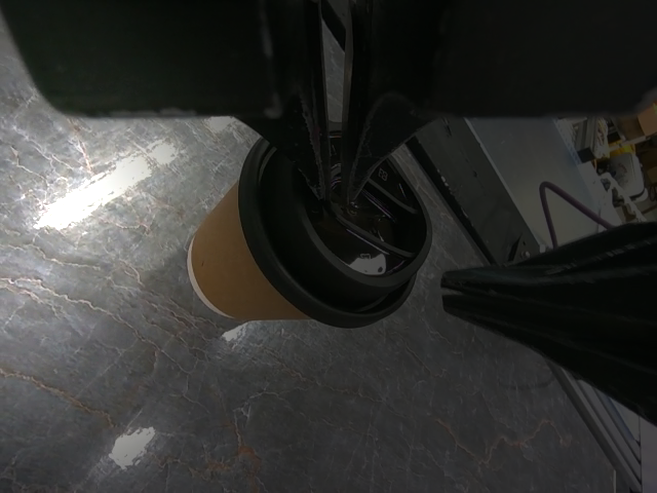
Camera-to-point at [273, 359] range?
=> 23.4cm
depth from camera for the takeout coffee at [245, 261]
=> 15.0cm
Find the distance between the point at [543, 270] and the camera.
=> 13.7cm
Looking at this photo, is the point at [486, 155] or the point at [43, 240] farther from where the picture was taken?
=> the point at [486, 155]
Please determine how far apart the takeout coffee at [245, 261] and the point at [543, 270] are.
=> 10.5cm
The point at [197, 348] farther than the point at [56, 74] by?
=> 17.5cm
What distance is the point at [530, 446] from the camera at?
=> 39.9cm
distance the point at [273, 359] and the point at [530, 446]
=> 31.6cm
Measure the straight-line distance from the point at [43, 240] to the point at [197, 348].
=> 8.6cm
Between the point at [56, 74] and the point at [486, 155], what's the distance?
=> 53.1cm
